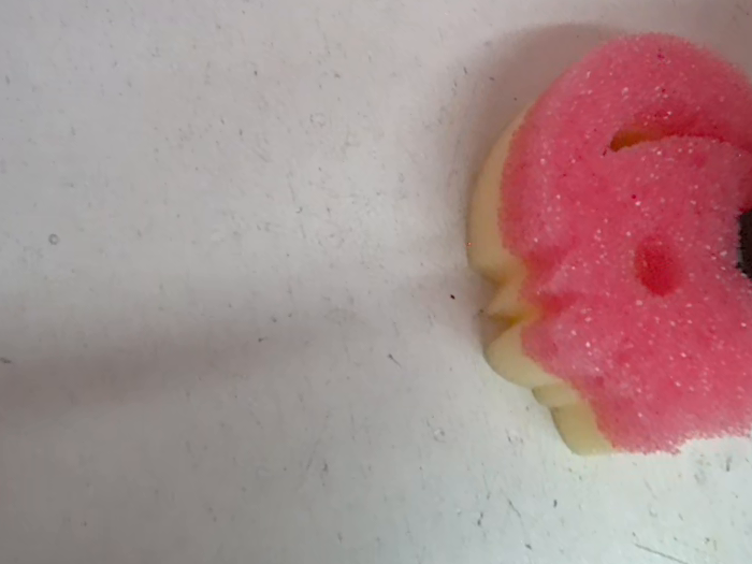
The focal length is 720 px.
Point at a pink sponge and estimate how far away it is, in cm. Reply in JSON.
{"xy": [663, 352], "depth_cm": 17.7}
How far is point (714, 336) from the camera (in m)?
0.183
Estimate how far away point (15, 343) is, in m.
0.149
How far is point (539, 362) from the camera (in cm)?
17.8
